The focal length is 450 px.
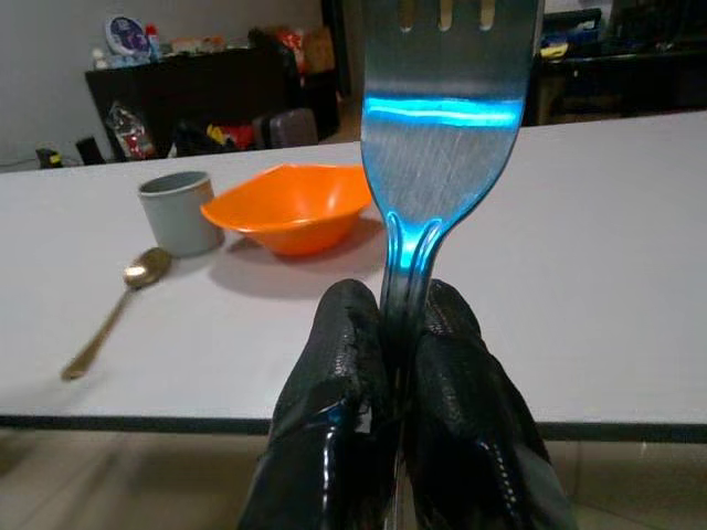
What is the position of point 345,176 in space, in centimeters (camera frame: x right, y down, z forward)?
(-0.8, -9.5, 49.4)

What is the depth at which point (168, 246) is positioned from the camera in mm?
464

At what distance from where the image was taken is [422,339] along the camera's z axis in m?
0.07

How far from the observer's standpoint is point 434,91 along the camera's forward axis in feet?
0.32

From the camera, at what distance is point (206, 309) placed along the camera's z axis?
391 millimetres

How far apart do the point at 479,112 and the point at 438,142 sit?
0.035ft

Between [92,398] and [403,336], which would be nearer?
[403,336]

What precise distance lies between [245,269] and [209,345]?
112 millimetres

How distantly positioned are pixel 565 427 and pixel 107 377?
12.13 inches

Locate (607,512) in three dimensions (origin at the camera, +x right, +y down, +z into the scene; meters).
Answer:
(0.454, 0.446, 0.795)

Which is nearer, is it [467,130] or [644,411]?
[467,130]

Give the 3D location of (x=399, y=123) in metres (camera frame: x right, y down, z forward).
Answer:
(0.010, -0.031, 0.099)

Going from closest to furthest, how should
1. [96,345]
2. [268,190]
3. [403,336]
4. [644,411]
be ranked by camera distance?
1. [403,336]
2. [644,411]
3. [96,345]
4. [268,190]

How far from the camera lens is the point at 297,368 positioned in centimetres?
7.2

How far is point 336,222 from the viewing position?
415 mm

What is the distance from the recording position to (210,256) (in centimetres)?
47.8

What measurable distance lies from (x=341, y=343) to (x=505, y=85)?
2.51 inches

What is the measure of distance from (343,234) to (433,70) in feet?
1.16

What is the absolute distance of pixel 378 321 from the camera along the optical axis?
3.25 inches

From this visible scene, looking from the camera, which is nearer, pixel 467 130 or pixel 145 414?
pixel 467 130

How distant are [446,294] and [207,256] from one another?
0.42 meters

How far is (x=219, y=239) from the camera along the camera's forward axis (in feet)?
1.63

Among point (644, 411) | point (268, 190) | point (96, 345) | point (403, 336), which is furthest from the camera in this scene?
point (268, 190)
